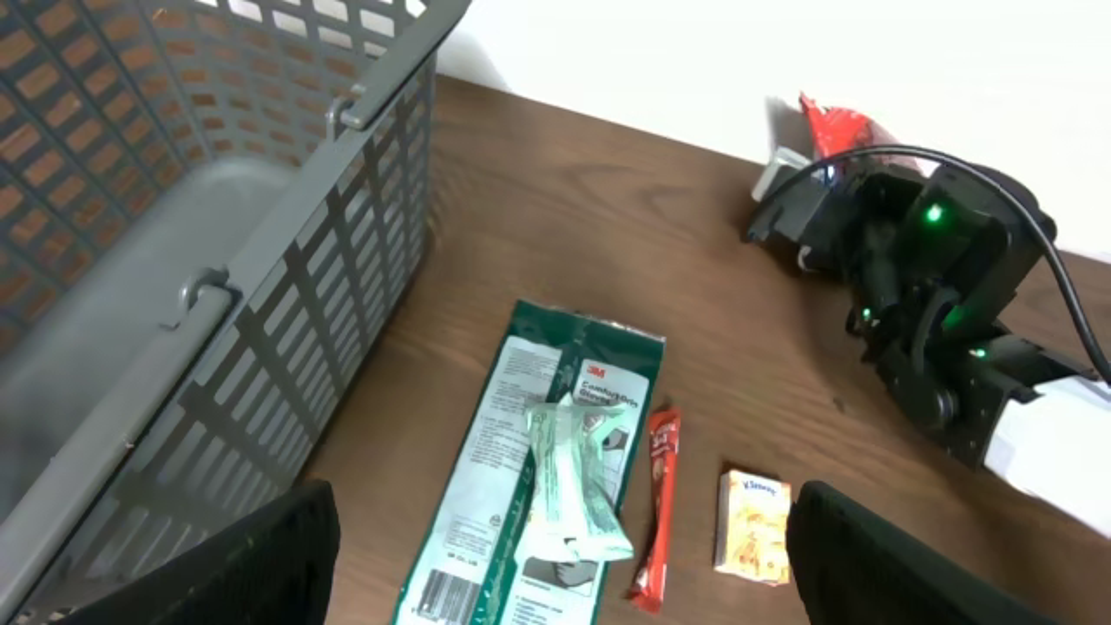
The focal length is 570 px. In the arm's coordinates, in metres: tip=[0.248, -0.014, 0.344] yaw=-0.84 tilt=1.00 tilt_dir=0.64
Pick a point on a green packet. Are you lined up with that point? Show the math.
Green packet: at (568, 353)
Spot straight below the gripper: (479, 615)
Gap right in the picture ≈ 0.061 m
Gap up in the picture ≈ 0.206 m
Picture right, in the arm's axes = (cos(yaw), sin(yaw)) = (cos(-0.84), sin(-0.84)) = (0.667, -0.745)
Picture up, in the arm's axes = (-sin(yaw), cos(yaw)) = (0.745, 0.667)
Move = gap right · picture right + gap up · picture up = 0.061 · (0.667, -0.745) + 0.206 · (0.745, 0.667) = (0.194, 0.092) m
Goal = tip + move = (0.248, -0.014) + (0.194, 0.092) = (0.442, 0.078) m
Distance to move = √(0.194² + 0.092²) = 0.215 m
Lined up (within 0.02 m)? 0.215 ≥ 0.02, so no
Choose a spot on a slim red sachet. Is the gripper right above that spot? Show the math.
Slim red sachet: at (646, 596)
Spot straight below the gripper: (479, 615)
Gap right in the picture ≈ 0.117 m
Gap up in the picture ≈ 0.013 m
Picture right, in the arm's axes = (cos(yaw), sin(yaw)) = (cos(-0.84), sin(-0.84)) = (0.667, -0.745)
Picture up, in the arm's axes = (-sin(yaw), cos(yaw)) = (0.745, 0.667)
Move = gap right · picture right + gap up · picture up = 0.117 · (0.667, -0.745) + 0.013 · (0.745, 0.667) = (0.088, -0.078) m
Goal = tip + move = (0.248, -0.014) + (0.088, -0.078) = (0.336, -0.092) m
Distance to move = √(0.088² + (-0.078)²) = 0.118 m
Lined up (within 0.02 m)? 0.118 ≥ 0.02, so no
